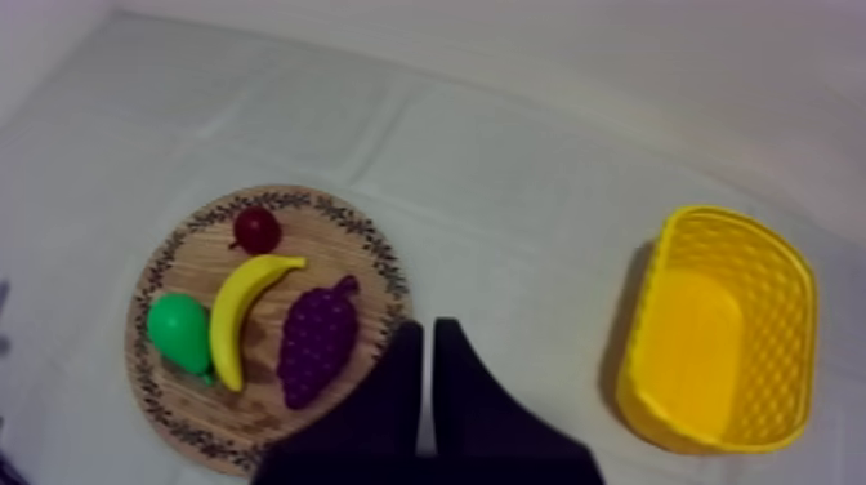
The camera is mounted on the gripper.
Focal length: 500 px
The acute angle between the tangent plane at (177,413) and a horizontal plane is 8 deg.
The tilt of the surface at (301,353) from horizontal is 12 deg.
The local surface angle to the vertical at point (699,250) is 7 deg.
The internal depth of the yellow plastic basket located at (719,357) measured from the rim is 10.6 cm.
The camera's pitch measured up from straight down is 28 deg.
